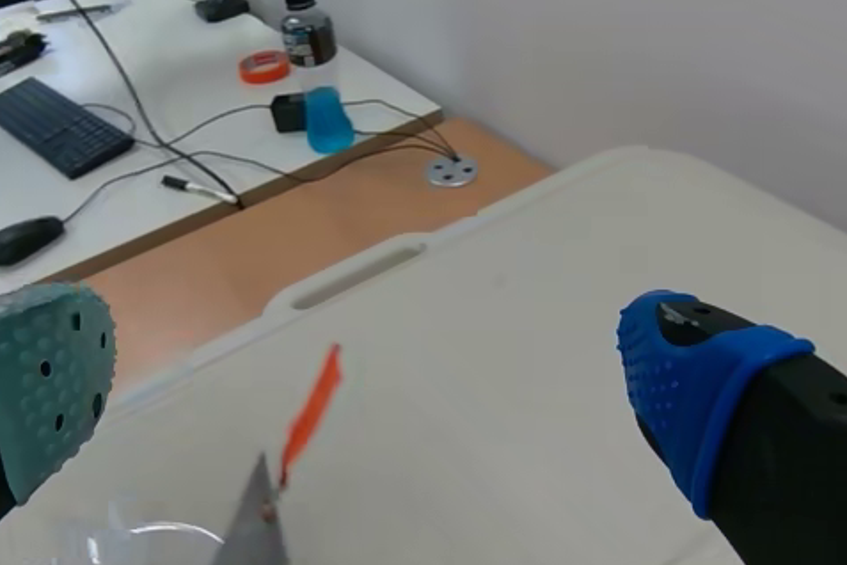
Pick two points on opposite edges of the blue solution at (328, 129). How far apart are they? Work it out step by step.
True span ~ 8.8 cm
Endpoints: (312, 92), (338, 150)
Span in the image = sqrt((338 - 312)**2 + (150 - 92)**2) = 64 px
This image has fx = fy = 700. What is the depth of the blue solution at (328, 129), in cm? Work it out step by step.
Depth = focal length * true span / span in the image = 700 * 8.8 / 64 = 96.3 cm
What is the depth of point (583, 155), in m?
0.86
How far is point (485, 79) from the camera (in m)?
0.96
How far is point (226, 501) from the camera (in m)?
0.36
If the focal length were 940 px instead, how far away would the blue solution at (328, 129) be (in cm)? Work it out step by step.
Depth = focal length * true span / span in the image = 940 * 8.8 / 64 = 129.2 cm
